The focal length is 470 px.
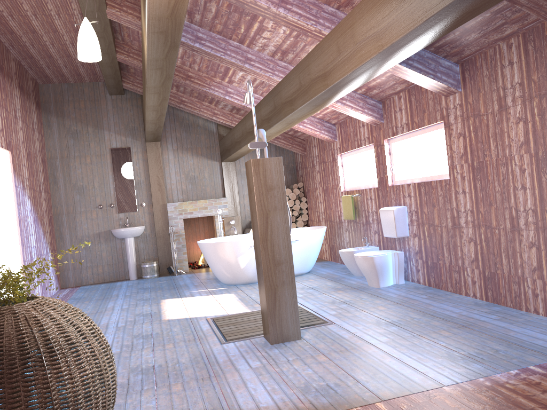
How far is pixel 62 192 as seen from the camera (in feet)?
27.6

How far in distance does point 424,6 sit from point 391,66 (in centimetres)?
84

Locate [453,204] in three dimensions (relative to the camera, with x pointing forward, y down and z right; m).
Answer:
(4.68, 0.00, 1.78)

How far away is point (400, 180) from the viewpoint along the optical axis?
18.9ft

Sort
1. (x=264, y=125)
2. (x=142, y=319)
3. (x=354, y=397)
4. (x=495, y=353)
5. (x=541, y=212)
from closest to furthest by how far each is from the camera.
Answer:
1. (x=354, y=397)
2. (x=495, y=353)
3. (x=541, y=212)
4. (x=142, y=319)
5. (x=264, y=125)

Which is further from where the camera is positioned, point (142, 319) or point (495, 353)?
point (142, 319)

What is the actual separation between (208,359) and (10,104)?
4.93 meters

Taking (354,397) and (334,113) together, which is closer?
(354,397)

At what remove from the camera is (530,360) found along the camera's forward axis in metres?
2.88

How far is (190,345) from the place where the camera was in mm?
3963

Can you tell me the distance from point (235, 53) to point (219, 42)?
211 millimetres

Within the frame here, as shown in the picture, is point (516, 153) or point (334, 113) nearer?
point (516, 153)

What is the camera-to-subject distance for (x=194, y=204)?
8.82m

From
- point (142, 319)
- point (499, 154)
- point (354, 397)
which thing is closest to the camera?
point (354, 397)

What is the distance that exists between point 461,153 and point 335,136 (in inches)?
120

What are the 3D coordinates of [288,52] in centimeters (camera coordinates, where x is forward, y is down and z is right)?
(527, -170, 16)

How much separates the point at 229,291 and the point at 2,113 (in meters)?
3.69

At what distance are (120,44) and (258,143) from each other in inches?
145

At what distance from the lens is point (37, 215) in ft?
23.8

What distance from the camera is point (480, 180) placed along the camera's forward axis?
14.0ft

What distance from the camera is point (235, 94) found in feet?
22.9

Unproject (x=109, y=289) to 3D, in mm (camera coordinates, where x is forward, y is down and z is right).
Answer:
(7661, 1361, -2648)

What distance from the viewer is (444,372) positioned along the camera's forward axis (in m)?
2.83
